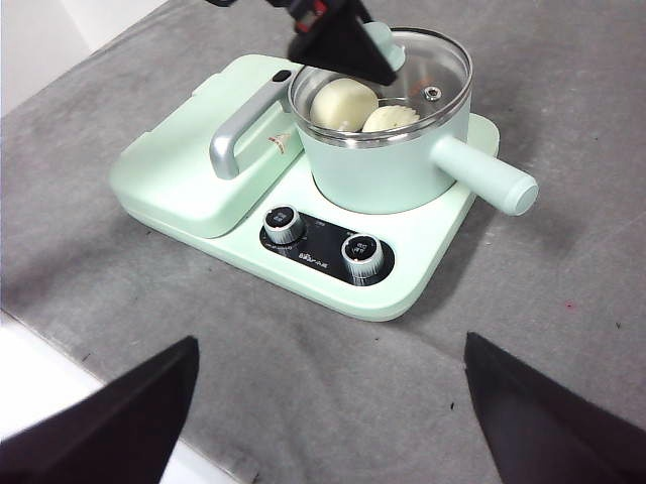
The estimated depth of the point at (456, 446) from the camera is 33.1cm.
The real-world distance between the point at (478, 212) and the point at (274, 250) is approximately 21.2cm.
Looking at the point at (617, 325) and the point at (478, 212), what sits nearer the lens is the point at (617, 325).
The depth of the point at (393, 201) is 39.6cm.
